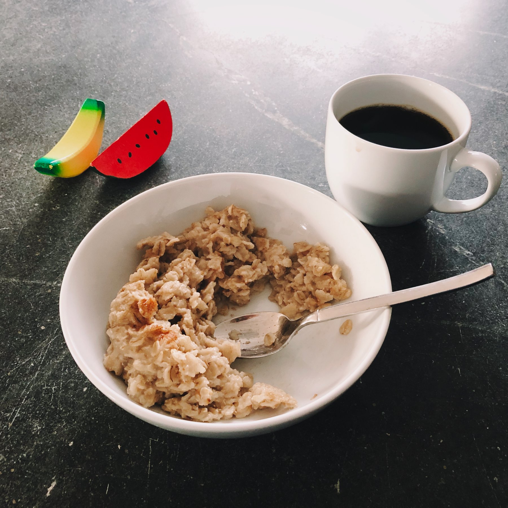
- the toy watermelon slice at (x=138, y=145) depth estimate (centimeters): 48
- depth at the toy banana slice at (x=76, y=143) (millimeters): 492
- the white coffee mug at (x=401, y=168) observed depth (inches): 15
